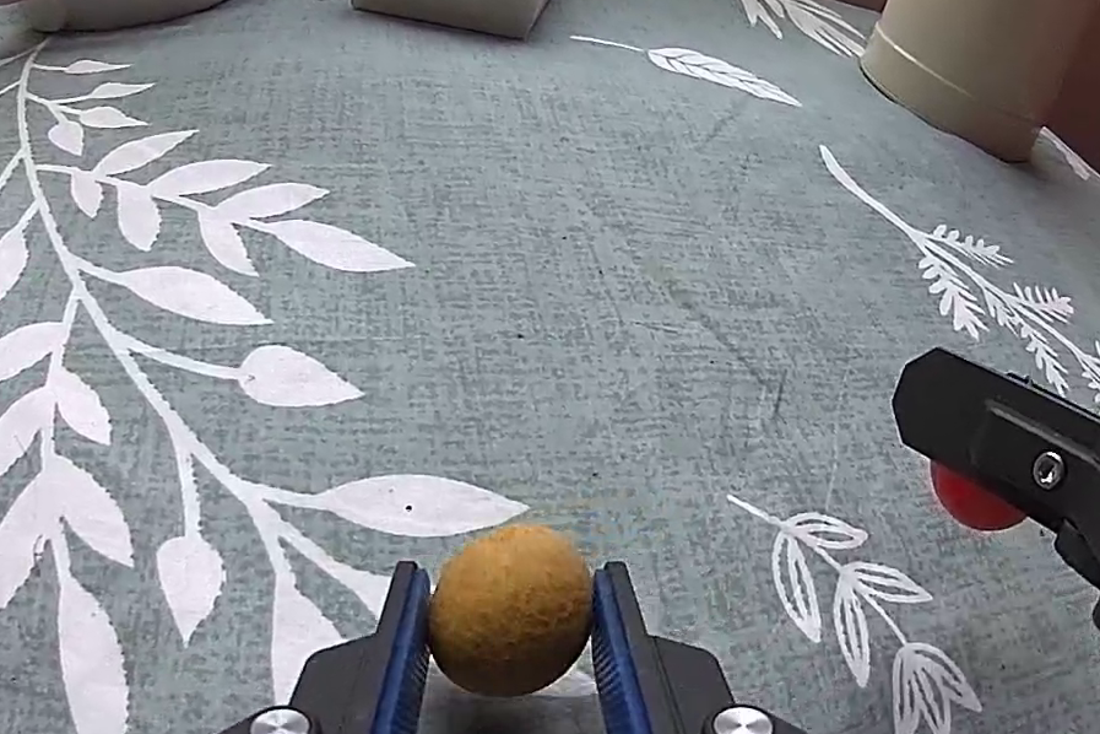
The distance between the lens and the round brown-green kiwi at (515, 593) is 10.9 cm.
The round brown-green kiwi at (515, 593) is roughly 2.5 cm across.
